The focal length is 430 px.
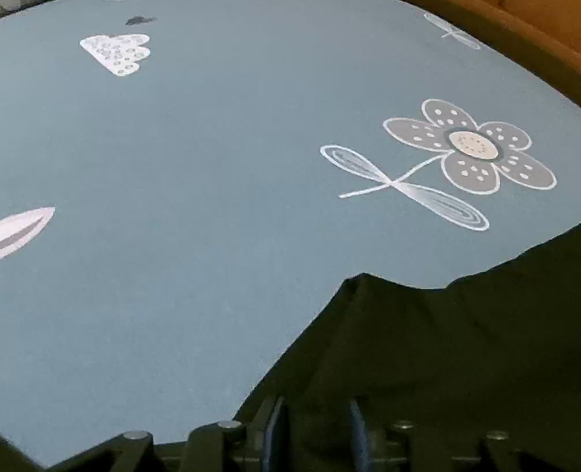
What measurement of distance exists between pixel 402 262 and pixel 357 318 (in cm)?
7.4

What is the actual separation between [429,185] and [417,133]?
0.076 metres

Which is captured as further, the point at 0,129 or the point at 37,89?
the point at 37,89

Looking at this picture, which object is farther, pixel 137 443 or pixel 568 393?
pixel 568 393

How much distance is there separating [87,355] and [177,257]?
0.072 meters

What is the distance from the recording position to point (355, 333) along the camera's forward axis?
18.0 cm

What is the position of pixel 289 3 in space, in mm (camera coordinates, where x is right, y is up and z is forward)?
(-8, 355, 585)

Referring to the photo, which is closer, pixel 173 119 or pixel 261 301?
pixel 261 301

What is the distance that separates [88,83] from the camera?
1.168ft

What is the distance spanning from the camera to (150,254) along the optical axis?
0.742ft

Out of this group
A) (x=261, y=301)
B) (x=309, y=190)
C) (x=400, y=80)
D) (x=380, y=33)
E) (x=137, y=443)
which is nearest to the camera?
(x=137, y=443)

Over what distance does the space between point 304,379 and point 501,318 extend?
10.3 cm

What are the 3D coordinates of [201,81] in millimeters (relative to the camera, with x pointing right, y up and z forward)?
(-81, 142, 369)

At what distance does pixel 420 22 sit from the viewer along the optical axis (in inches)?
23.95

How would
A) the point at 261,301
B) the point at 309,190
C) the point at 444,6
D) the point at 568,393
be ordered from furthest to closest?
the point at 444,6, the point at 309,190, the point at 261,301, the point at 568,393

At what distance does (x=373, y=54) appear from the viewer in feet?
1.552

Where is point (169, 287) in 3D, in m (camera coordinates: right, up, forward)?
(-0.062, -0.025, 0.213)

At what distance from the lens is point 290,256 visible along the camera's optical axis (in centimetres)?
23.7

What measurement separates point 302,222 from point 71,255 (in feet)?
0.449

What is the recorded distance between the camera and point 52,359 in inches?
6.93

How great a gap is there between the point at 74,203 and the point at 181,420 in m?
0.156

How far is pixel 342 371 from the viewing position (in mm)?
167

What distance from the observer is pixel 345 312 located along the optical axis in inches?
7.49
